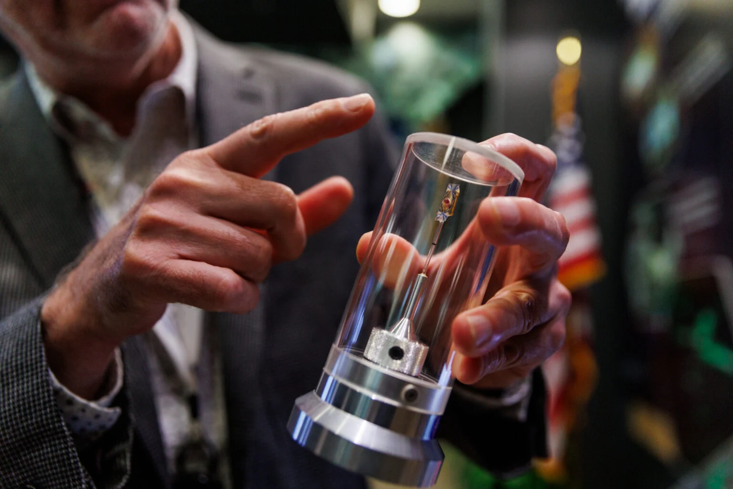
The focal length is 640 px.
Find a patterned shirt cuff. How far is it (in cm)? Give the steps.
Position in the image: (90, 410)
Edges: (68, 428), (123, 370)
Size in pixels = √((123 − 68)² + (428 − 370)²) = 80 px
Physical size ≈ 4.9 cm
Depth = focal length × physical size ÷ size in pixels = 640 × 4.9 ÷ 80 = 39.2 cm
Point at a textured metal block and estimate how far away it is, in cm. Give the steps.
Position in the image: (396, 352)
Edges: (367, 342), (424, 362)
Size in pixels = √((424 − 367)² + (362 − 342)²) = 60 px
Physical size ≈ 2.9 cm
Depth = focal length × physical size ÷ size in pixels = 640 × 2.9 ÷ 60 = 30.9 cm
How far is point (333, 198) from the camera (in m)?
0.398
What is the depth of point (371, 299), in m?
0.321
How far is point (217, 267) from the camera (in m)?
0.332
